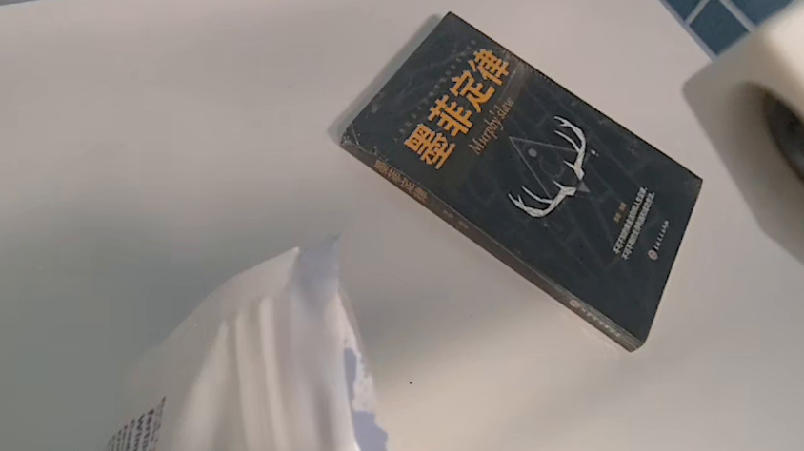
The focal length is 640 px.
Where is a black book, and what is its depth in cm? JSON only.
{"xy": [572, 200], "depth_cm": 39.6}
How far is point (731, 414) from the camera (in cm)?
36.2
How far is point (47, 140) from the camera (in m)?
0.354
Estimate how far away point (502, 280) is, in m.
0.370
